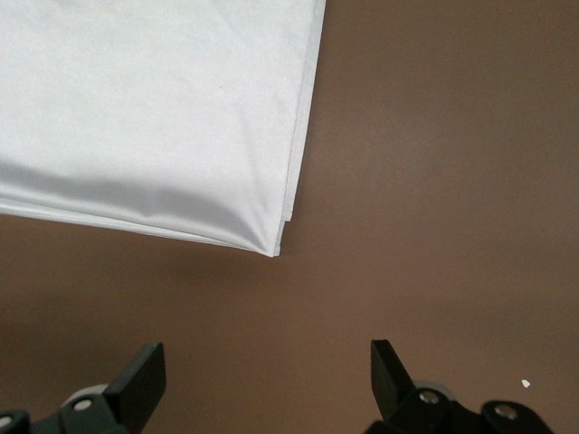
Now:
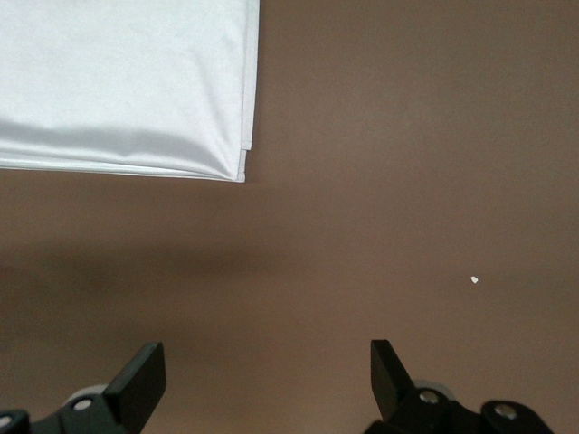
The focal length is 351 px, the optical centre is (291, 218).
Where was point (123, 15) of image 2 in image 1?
[163, 60]
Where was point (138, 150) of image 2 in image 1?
[162, 210]
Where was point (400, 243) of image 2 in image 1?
[447, 338]
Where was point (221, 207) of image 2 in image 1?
[249, 281]
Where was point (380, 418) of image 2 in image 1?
on the gripper
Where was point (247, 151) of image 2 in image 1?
[286, 222]
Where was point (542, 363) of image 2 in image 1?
out of view
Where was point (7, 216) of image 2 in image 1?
out of view
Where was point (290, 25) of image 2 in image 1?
[349, 88]
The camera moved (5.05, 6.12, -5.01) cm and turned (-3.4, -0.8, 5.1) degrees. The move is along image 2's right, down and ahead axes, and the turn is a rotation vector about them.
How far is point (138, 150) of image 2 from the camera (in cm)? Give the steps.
Match in image 1: (162, 210)
Lens distortion: small
With the camera's turn undone = (162, 210) rotated by (3.4, 0.8, -5.1) degrees = (166, 200)
Parallax in y = 200 - 150 = 50 px
Pixels from centre = 200 - 218 = -18 px
Depth = (focal length · move down - pixels from centre · move ahead) / parallax = (351 · 6.12 - (-18) · (-5.01)) / 50 = (2148.12 - 90.18) / 50 = 2057.94 / 50 = 41.2 cm
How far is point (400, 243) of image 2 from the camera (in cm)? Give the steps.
Match in image 1: (447, 338)
Lens distortion: small
With the camera's turn undone = (447, 338) rotated by (3.4, 0.8, -5.1) degrees = (459, 302)
Parallax in x = 459 - 400 = 59 px
Pixels from centre = 459 - 291 = 168 px
Depth = (focal length · move right - pixels from centre · move ahead) / parallax = (351 · 5.05 - 168 · (-5.01)) / 59 = (1772.55 - (-841.68)) / 59 = 2614.23 / 59 = 44.3 cm
